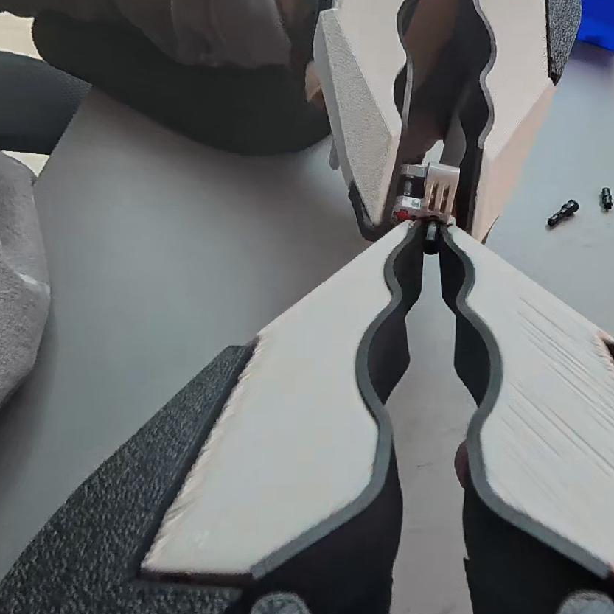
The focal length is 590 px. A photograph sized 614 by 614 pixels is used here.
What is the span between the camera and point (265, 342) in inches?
3.94

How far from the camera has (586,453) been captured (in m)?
0.07

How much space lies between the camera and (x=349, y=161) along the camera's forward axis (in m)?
0.15

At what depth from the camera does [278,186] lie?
1.028ft

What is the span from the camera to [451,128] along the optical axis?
202 mm

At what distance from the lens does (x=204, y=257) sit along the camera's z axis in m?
0.28

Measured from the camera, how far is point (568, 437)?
7.4 cm

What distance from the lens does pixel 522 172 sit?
338mm

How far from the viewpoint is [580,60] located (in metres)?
0.44
